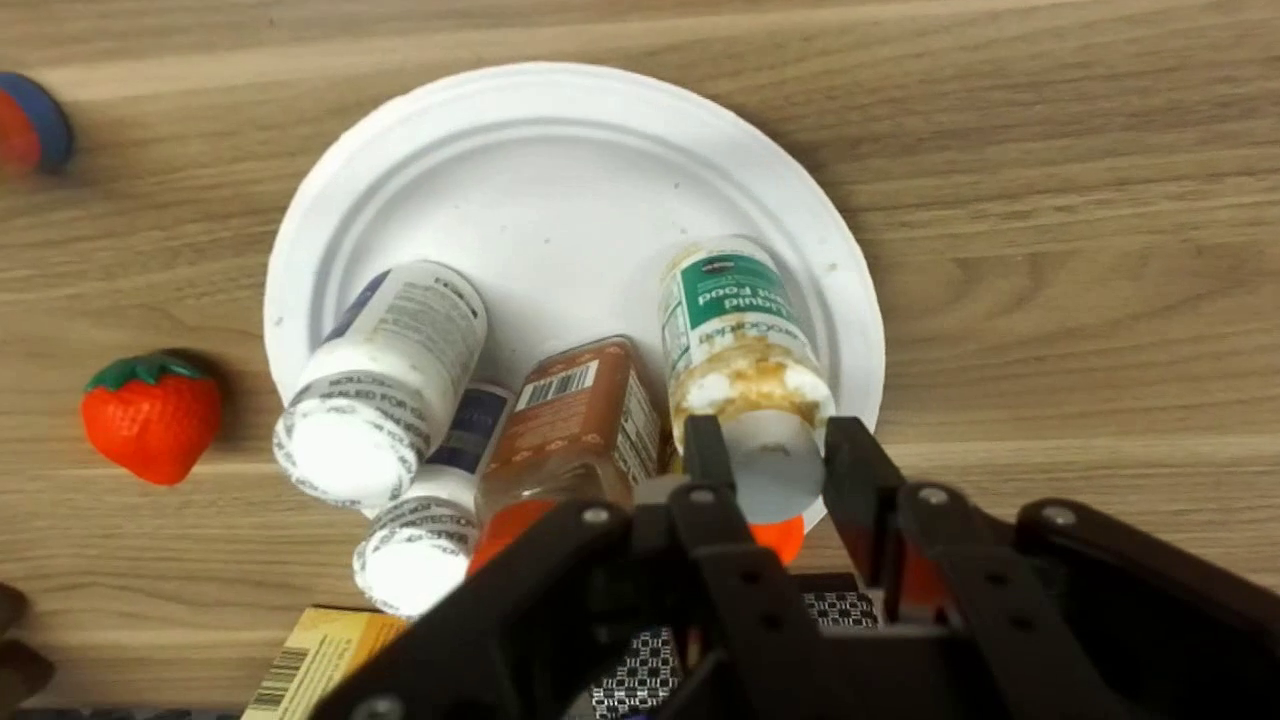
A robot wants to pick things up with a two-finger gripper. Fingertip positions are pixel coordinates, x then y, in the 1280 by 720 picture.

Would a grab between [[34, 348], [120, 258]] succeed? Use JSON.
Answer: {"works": false, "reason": "misses"}

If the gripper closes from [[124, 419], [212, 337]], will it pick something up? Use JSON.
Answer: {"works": true}

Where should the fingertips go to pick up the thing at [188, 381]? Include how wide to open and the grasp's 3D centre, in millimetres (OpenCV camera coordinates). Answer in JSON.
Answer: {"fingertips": [[71, 374], [284, 421]], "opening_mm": 85, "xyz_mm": [-185, 13, 292]}

